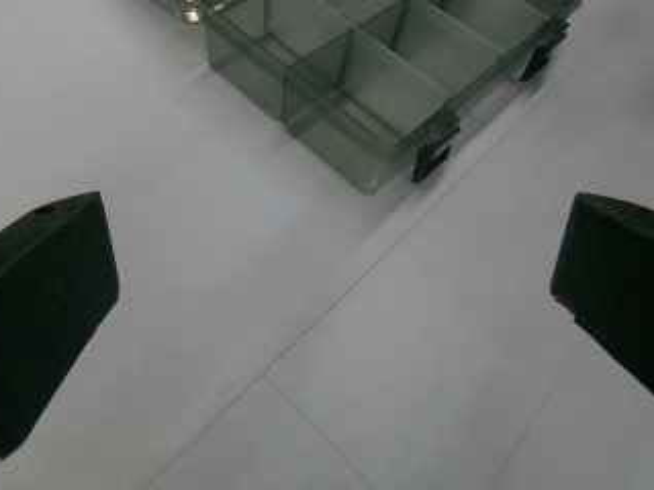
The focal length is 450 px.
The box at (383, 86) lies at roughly 24 centimetres from the camera.
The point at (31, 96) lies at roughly 22 centimetres from the camera.
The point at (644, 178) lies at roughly 27 centimetres from the camera.
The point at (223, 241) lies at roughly 20 centimetres from the camera.
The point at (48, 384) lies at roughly 7 centimetres from the camera.
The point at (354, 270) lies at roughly 21 centimetres from the camera.
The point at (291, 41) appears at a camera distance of 26 centimetres.
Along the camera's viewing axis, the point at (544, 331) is 21 centimetres out.
